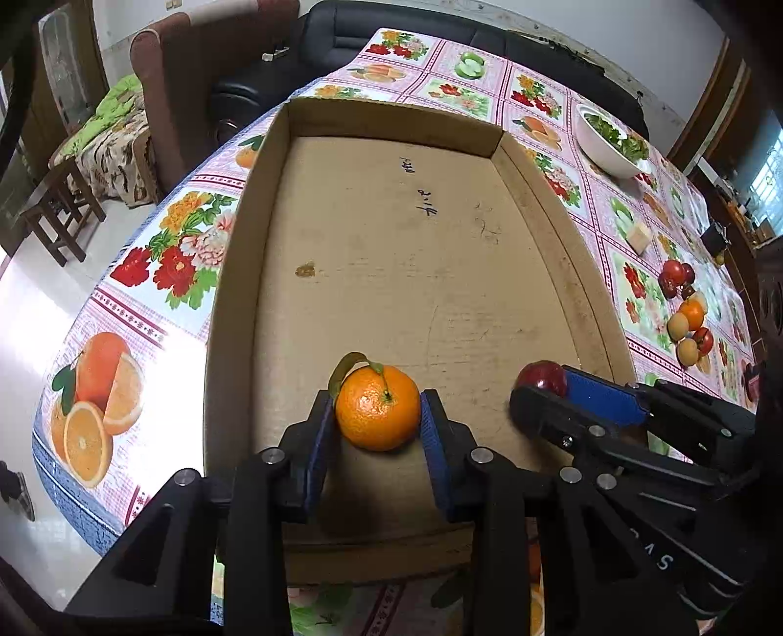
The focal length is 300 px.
Q: in camera coordinates (x right, y up, z forward), what is the position of the apple? use mm.
A: (80, -26, 130)
